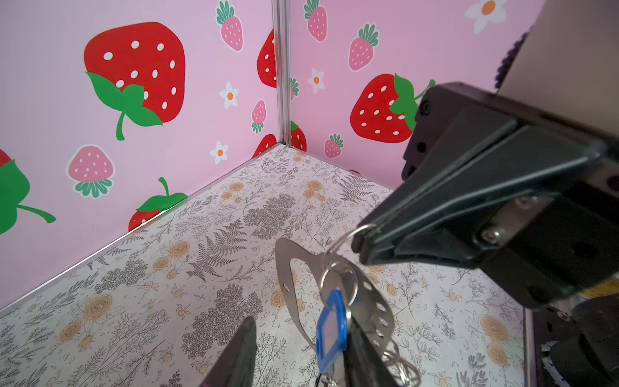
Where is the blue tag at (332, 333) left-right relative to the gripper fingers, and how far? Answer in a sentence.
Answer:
Centering the tool tip on the blue tag at (332, 333) calls for a sideways translation of 1.3 centimeters right.
